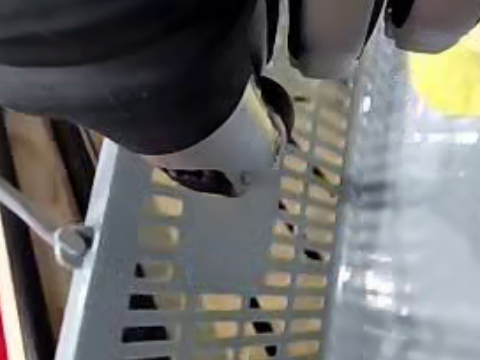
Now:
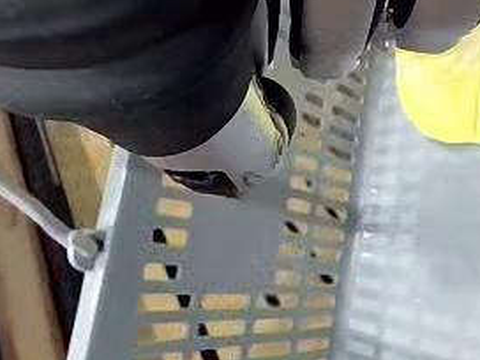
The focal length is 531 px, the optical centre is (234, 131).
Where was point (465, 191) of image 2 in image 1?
out of view
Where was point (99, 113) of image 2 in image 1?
on the gripper
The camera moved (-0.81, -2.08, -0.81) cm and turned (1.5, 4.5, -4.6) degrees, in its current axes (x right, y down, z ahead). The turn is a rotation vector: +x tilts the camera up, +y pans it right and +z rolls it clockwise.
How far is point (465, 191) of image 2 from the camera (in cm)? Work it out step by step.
Same point in image 1: out of view, so can't triangulate
Depth by eye: about 29.5 cm
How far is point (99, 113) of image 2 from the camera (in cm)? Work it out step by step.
Same point in image 1: it moves with the camera, so can't triangulate
Depth by eye: about 7.5 cm
